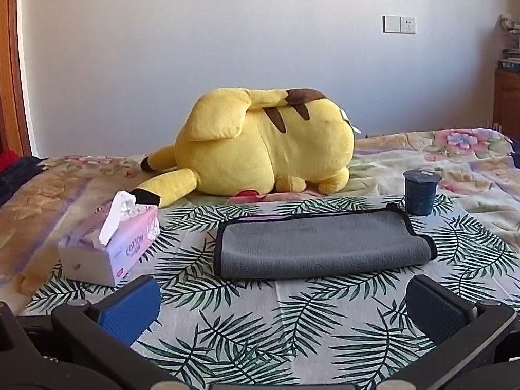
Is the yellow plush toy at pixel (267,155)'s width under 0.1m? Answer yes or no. No.
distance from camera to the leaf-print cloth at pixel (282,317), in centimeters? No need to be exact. Roughly 40cm from the viewpoint.
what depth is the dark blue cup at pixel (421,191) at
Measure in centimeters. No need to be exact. I'd say 63cm.
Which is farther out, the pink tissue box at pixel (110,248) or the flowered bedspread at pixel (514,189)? I'd go with the flowered bedspread.
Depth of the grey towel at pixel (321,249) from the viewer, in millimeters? Roughly 519mm from the viewpoint.
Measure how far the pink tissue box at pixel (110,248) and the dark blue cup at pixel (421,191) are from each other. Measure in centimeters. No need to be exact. About 49cm.
